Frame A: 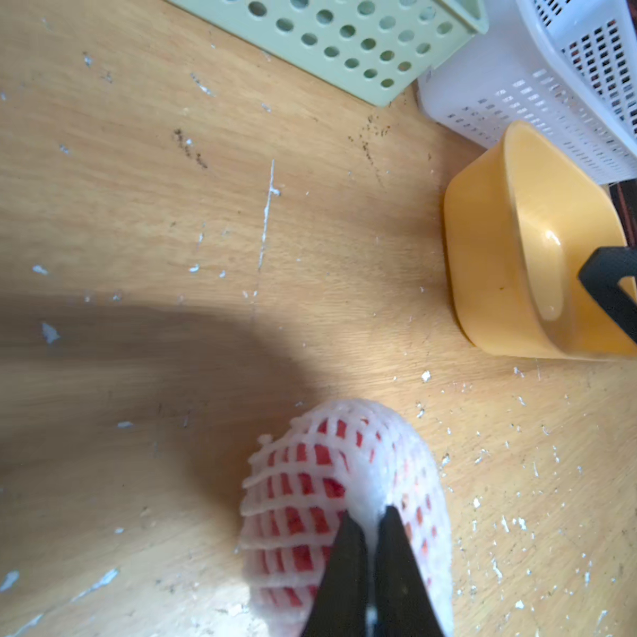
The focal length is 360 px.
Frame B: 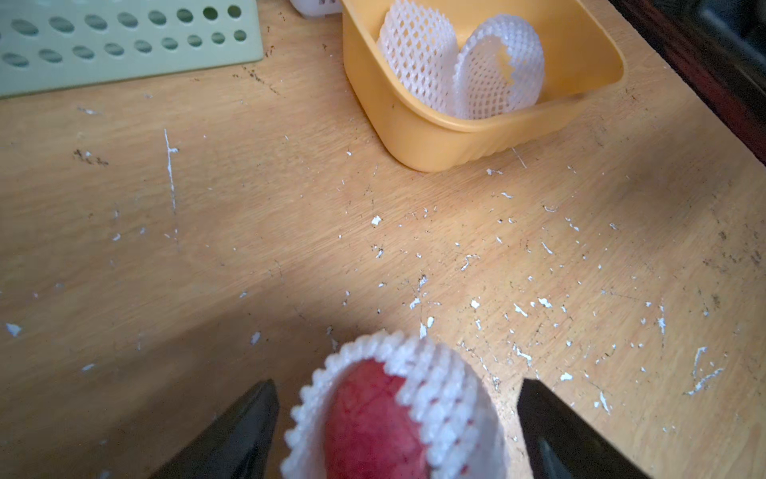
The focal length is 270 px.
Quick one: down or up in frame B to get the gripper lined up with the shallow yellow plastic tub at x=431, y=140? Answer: up
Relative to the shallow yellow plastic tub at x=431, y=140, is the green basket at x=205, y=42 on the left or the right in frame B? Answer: left
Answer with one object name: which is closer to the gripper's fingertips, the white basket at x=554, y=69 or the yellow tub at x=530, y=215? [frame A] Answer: white basket
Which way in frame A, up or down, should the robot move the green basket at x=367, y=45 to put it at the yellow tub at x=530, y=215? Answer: down
